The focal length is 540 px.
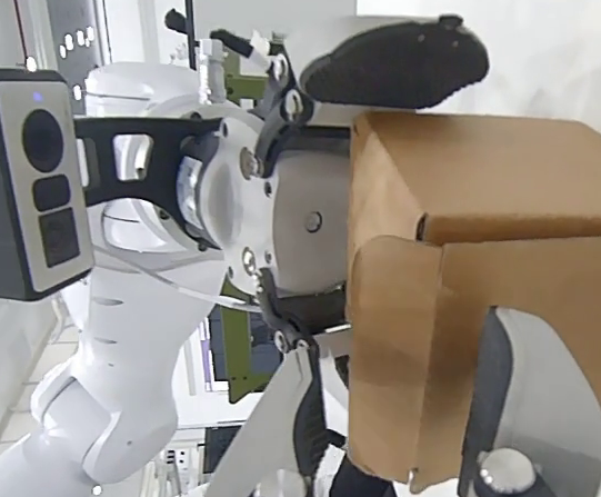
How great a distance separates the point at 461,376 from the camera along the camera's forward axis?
13.2cm

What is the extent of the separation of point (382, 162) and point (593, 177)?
0.189 ft

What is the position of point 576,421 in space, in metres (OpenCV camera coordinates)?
(0.047, 0.029, 0.082)

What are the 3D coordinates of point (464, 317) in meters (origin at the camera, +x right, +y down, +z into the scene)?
(0.039, 0.015, 0.122)

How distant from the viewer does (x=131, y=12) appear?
17.449 ft

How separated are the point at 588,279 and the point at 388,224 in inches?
2.06

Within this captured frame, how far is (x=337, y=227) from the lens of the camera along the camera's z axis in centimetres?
20.8

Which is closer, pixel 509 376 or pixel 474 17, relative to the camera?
pixel 509 376

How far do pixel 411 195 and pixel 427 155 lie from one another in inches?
0.99

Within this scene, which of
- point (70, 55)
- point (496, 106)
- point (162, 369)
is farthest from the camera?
point (70, 55)

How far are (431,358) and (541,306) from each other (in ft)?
0.10

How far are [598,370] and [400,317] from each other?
0.06 m

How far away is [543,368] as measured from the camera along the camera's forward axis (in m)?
0.09

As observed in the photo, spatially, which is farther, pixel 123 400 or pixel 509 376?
pixel 123 400

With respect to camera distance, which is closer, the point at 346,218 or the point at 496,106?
the point at 346,218

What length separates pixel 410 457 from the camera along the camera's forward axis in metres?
0.14

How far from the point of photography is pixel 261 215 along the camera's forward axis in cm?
21.5

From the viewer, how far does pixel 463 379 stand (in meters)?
0.13

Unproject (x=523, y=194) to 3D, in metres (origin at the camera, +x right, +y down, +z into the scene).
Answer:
(0.053, -0.015, 0.124)

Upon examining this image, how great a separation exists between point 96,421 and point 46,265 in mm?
352

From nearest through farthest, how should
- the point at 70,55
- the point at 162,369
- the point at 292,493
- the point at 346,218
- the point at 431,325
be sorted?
1. the point at 292,493
2. the point at 431,325
3. the point at 346,218
4. the point at 162,369
5. the point at 70,55

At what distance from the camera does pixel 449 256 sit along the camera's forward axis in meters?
0.11

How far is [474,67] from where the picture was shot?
167 mm
